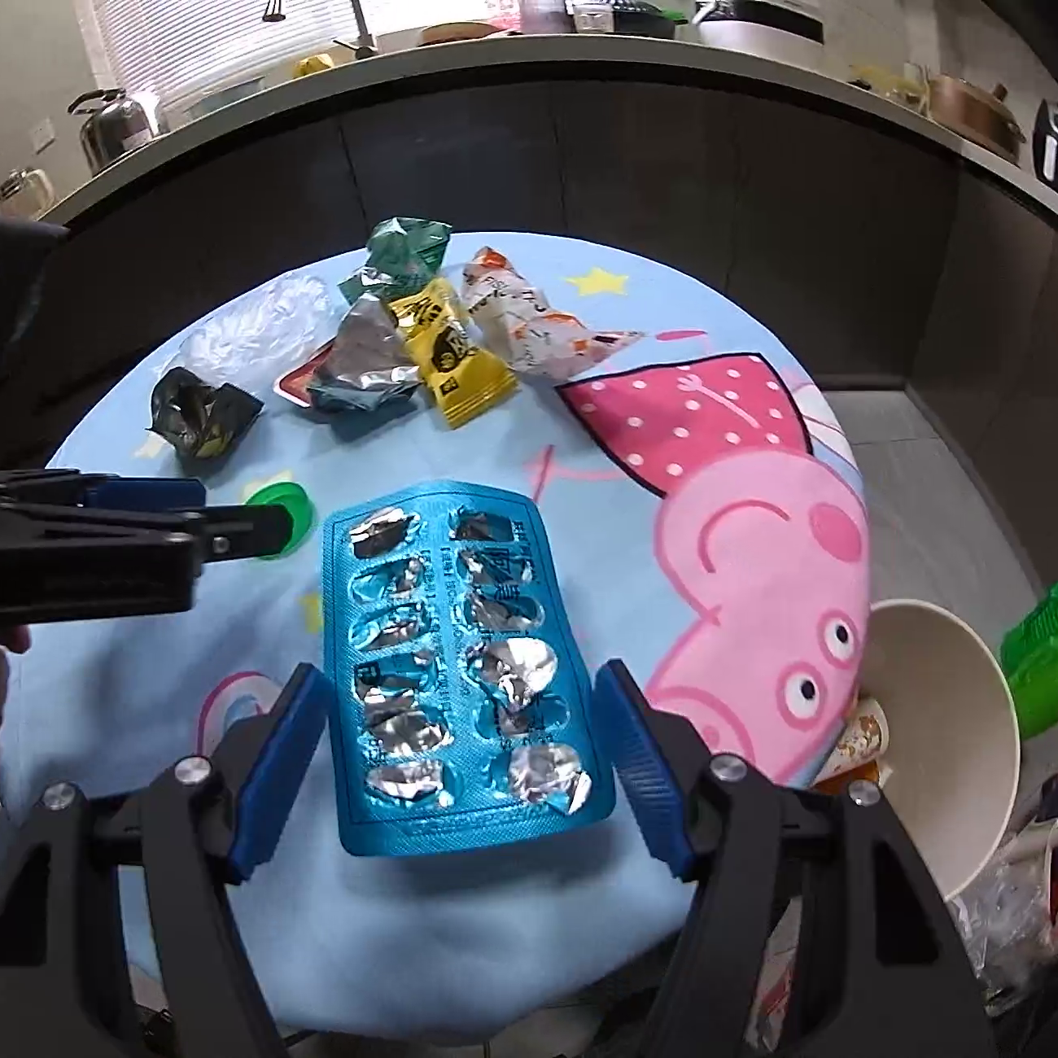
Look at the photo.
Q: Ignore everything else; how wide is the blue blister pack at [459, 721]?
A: 6.1 centimetres
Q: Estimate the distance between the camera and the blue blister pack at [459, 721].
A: 10.7 centimetres
